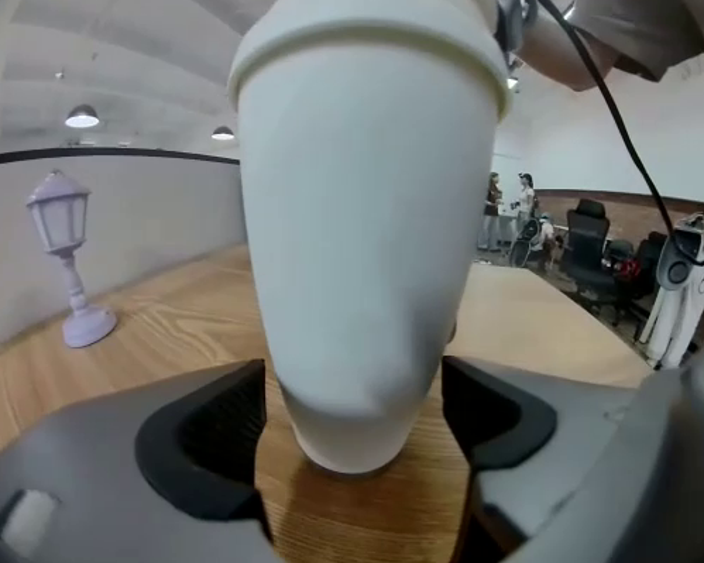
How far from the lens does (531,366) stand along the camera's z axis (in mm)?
171

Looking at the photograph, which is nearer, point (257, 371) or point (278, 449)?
point (257, 371)

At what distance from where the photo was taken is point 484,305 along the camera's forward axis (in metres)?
0.287

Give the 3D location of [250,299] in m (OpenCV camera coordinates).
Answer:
(-0.143, 0.028, 0.286)

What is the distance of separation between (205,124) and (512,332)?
6755 mm

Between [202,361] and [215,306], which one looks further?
[215,306]

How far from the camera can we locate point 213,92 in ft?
10.756

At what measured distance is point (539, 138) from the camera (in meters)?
2.996

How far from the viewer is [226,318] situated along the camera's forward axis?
0.239 metres

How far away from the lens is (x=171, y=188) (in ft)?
1.194

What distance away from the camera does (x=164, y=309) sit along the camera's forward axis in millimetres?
237

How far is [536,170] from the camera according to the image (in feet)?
10.573

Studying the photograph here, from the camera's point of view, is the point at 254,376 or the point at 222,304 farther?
the point at 222,304

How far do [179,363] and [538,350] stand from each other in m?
0.368

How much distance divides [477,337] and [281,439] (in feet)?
0.711

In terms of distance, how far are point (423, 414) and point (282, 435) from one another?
3.83 inches

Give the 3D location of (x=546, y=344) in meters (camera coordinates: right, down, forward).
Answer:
(0.228, 0.081, 0.196)

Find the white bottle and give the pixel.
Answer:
[364, 213]
